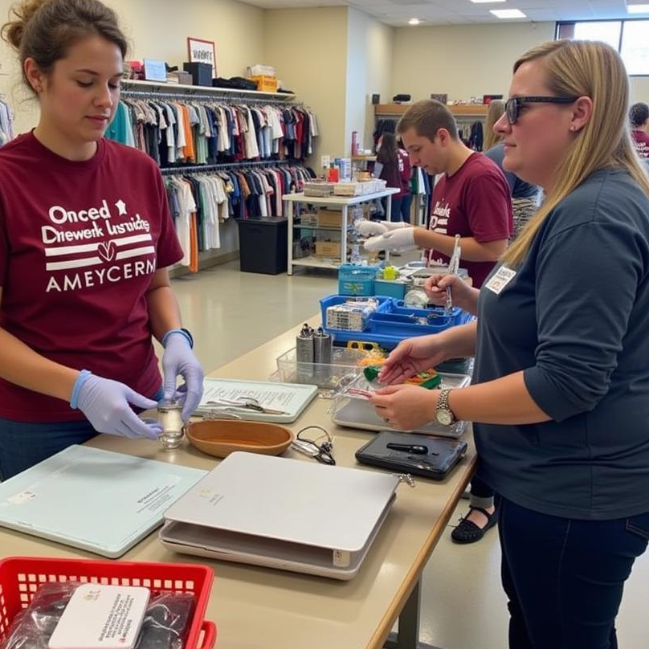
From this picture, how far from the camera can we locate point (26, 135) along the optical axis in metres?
1.46

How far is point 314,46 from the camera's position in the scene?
9.49m

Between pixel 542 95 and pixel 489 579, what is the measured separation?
183cm

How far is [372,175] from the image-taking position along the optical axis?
914cm

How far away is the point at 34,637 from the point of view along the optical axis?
795 millimetres

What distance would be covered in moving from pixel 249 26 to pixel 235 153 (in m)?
2.16

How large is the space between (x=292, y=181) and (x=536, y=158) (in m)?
8.07

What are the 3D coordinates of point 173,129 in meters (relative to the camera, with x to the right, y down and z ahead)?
(-1.48, -1.90, 6.96)

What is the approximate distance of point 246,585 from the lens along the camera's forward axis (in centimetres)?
103

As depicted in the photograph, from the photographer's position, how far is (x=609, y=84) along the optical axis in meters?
1.17

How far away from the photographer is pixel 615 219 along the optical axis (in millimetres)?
1062

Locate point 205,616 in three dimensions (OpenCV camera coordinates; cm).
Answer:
(-15, 38, 90)

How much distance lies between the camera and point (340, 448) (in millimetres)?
1504

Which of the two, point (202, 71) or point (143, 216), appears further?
point (202, 71)

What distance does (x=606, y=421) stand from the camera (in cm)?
115

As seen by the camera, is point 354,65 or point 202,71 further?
point 354,65

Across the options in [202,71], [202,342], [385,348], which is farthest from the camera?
[202,71]

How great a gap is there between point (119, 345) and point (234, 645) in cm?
80

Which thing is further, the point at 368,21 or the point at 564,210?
the point at 368,21

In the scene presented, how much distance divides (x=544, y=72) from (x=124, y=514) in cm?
102

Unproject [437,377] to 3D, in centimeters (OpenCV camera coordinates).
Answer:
(27, 13, 170)

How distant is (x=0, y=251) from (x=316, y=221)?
6.46 metres

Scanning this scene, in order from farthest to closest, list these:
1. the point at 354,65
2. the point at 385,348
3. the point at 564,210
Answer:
the point at 354,65
the point at 385,348
the point at 564,210
